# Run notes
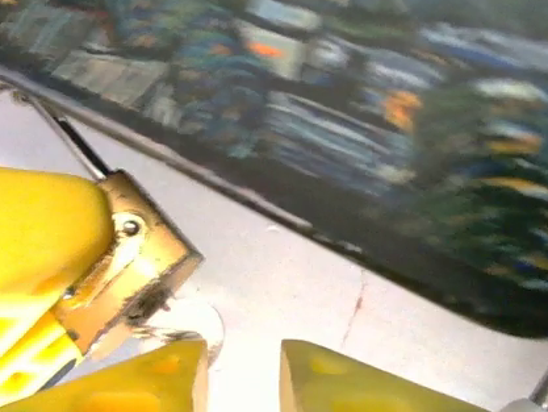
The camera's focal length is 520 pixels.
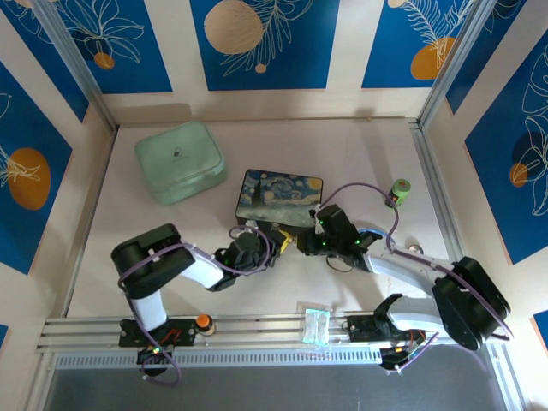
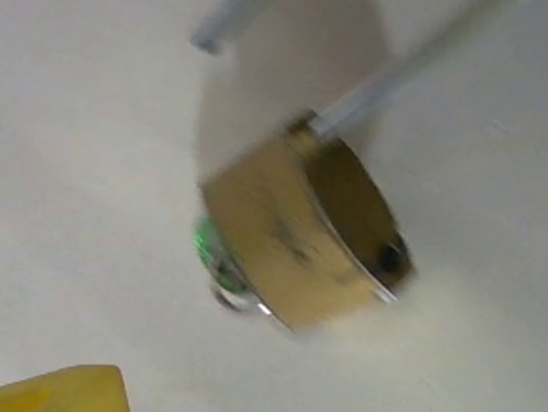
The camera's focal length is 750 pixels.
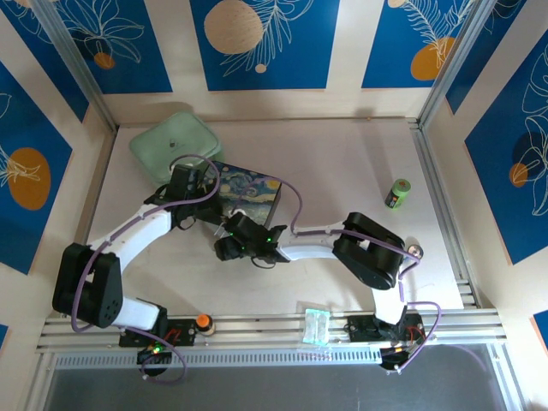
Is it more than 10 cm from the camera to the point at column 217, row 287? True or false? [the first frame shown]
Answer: True
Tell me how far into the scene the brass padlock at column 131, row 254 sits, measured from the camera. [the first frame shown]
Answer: Approx. 10.1 cm
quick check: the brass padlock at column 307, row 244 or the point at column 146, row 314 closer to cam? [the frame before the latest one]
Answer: The brass padlock at column 307, row 244
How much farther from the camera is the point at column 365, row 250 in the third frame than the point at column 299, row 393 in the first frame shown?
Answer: 4.0 cm
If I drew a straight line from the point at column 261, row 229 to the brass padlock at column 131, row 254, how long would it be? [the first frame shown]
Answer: Approx. 6.1 cm
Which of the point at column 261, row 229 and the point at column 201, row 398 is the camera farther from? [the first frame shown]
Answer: The point at column 261, row 229
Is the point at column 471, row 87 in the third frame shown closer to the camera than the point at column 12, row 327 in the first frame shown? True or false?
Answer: False
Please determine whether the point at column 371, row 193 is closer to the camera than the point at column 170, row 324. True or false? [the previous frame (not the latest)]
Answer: True
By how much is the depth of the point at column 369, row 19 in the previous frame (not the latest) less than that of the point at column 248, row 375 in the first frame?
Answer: 2.4 cm
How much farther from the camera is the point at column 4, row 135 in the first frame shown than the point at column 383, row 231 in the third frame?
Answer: 8.8 cm
